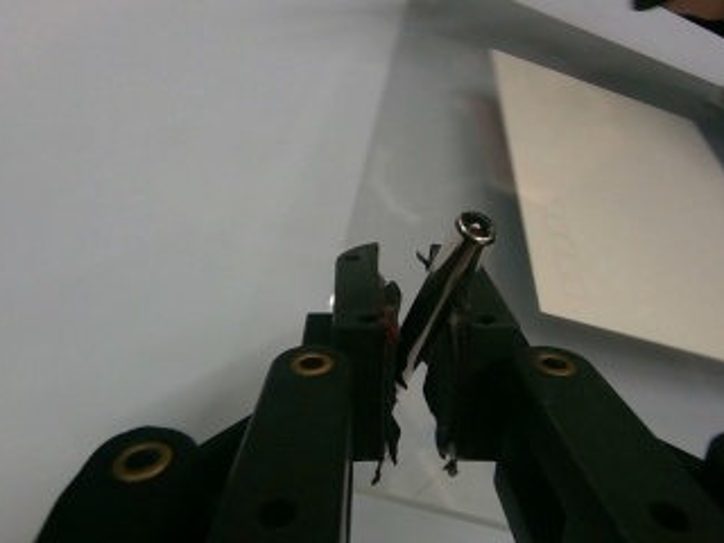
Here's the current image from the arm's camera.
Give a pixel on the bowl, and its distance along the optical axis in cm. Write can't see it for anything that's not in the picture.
can't see it

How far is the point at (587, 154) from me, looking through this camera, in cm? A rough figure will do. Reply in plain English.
The point at (587, 154) has a depth from the camera of 28 cm.

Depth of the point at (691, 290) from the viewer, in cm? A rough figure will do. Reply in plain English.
By my estimate, the point at (691, 290) is 22 cm from the camera.

